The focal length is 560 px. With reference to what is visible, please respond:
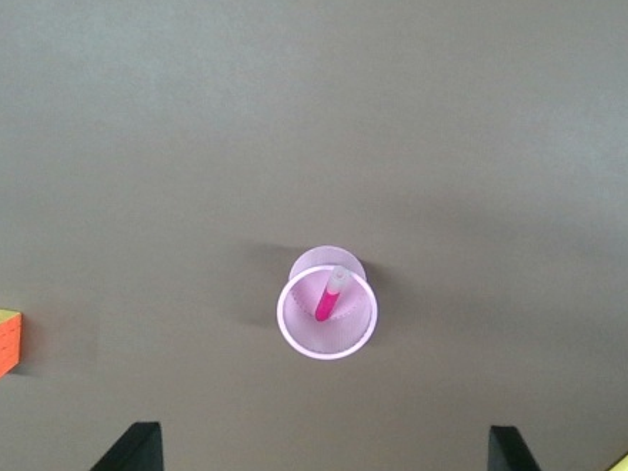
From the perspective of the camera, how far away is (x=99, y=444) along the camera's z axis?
0.640m

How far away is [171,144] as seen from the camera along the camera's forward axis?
57.2cm

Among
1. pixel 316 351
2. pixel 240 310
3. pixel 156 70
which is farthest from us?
pixel 240 310

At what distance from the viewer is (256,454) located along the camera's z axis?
0.636 meters

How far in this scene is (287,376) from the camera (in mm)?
616

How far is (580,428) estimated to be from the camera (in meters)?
0.619

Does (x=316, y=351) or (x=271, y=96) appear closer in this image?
(x=316, y=351)

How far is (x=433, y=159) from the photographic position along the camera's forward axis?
565 mm

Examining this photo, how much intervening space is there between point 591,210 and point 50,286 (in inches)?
22.86

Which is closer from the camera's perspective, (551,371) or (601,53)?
(601,53)

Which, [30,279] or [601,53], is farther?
[30,279]

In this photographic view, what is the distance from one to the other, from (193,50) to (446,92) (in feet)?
0.827

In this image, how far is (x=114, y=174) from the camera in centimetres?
58.0

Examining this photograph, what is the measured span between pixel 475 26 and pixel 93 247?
1.476 ft

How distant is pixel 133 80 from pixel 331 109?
196 mm

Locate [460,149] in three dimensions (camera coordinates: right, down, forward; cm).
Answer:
(15.1, -8.9, 56.2)

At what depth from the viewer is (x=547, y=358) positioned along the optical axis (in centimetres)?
60.3

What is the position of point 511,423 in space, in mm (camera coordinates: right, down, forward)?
(230, 219, 619)

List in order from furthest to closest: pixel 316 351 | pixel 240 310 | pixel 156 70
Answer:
pixel 240 310
pixel 156 70
pixel 316 351

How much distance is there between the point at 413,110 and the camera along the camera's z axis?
1.826 ft

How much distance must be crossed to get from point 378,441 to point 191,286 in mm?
277

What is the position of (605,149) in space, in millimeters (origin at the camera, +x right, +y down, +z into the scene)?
(306, -91, 556)

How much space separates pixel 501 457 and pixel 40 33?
1.903 ft
